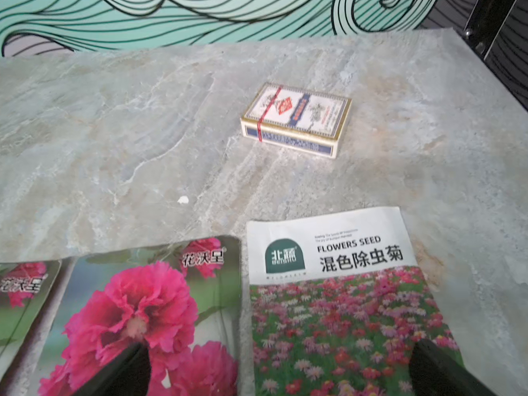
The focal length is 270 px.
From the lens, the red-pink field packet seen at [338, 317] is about 0.158 metres away.
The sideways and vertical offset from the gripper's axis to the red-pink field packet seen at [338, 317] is 0.039 metres to the right and 0.039 metres down.
